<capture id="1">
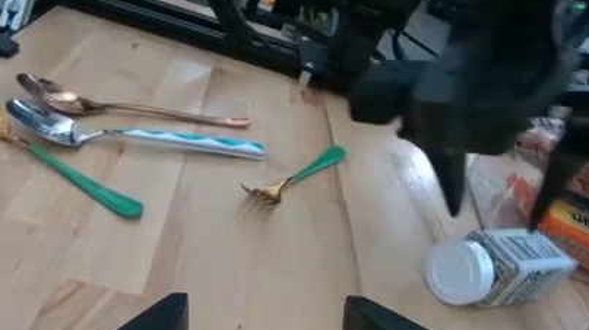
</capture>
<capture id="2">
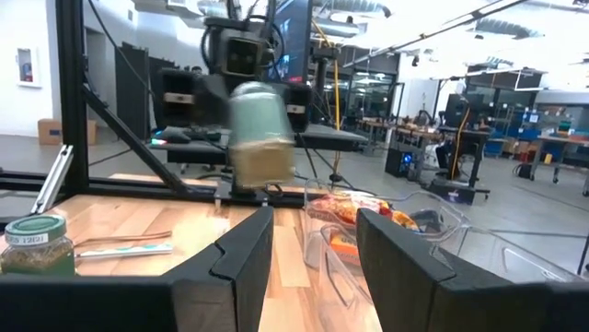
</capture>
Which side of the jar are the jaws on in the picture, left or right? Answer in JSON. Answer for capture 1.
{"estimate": "left"}

